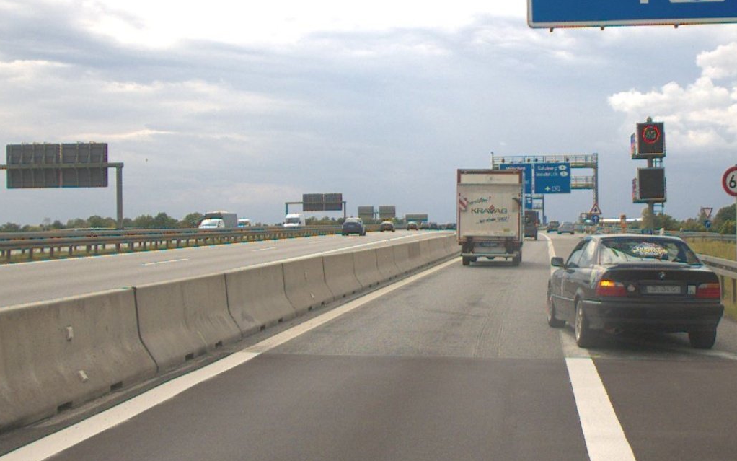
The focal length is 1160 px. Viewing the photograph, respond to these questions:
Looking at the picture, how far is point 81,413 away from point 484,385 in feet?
12.0

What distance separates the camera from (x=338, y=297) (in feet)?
73.3

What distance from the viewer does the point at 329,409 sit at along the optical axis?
379 inches

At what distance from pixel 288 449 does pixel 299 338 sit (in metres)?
7.26

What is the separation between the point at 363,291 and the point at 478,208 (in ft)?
43.2

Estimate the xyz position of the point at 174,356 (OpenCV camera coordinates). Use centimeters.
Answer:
(-200, 123, 1211)

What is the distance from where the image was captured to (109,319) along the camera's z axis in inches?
428

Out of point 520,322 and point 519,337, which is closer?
point 519,337

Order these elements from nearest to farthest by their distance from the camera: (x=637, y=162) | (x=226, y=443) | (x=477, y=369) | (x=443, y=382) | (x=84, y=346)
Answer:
(x=226, y=443) → (x=84, y=346) → (x=443, y=382) → (x=477, y=369) → (x=637, y=162)

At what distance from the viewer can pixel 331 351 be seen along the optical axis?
546 inches

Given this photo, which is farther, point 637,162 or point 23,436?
point 637,162

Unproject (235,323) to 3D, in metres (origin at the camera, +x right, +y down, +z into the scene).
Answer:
(-1.69, 1.13, 14.98)

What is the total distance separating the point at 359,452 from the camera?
7757 mm

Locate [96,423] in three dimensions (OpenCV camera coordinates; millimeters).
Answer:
(-2037, 1377, 8889)

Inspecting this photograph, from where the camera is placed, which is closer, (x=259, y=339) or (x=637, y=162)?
(x=259, y=339)

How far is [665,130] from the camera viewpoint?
59.9 meters

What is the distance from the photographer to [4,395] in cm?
851

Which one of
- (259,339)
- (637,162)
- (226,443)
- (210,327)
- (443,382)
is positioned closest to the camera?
(226,443)

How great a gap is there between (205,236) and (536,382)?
2252 inches

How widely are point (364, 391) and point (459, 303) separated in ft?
36.1

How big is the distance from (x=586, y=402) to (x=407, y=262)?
24477mm

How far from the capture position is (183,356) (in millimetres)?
12520

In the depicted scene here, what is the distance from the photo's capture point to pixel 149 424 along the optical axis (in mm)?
8869
